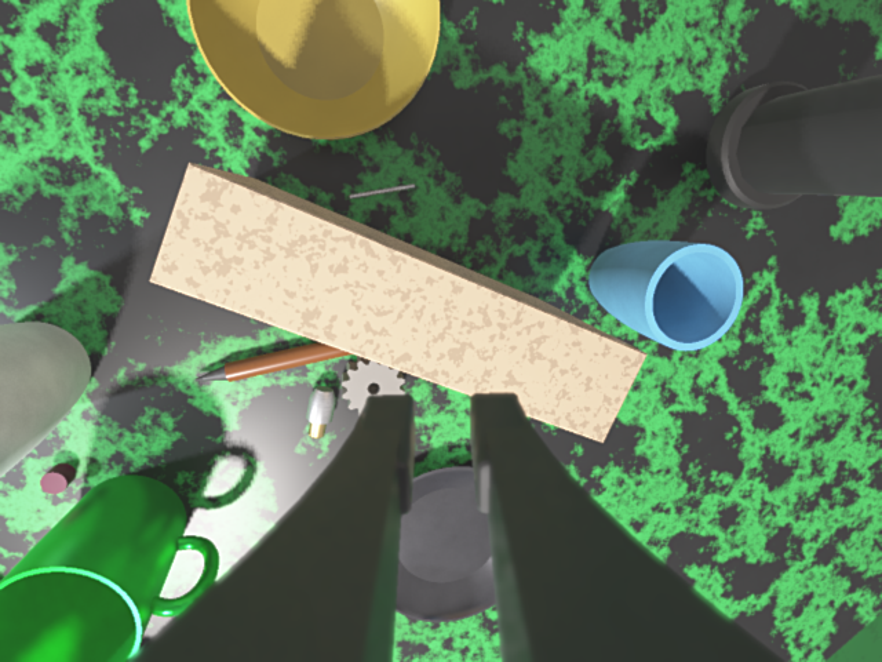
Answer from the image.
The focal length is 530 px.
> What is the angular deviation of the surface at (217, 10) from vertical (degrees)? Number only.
35
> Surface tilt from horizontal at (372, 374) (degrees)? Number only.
0
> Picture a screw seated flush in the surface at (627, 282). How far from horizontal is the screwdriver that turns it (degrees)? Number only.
2
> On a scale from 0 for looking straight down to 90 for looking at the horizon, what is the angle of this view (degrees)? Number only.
17
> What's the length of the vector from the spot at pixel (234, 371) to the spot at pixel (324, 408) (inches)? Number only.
2.6
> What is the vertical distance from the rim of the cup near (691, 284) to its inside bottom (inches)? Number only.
3.7
